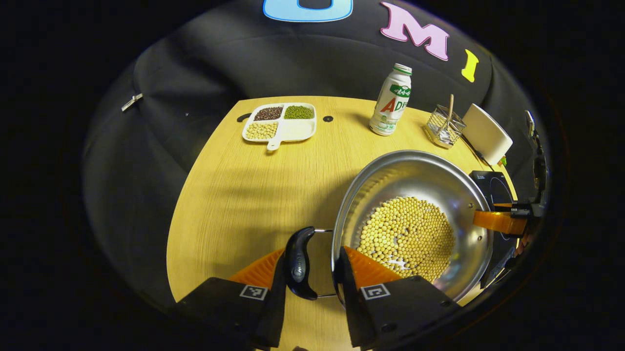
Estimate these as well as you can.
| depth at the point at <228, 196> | 9 in |
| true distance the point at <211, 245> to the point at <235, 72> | 21 in |
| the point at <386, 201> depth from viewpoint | 8 in |
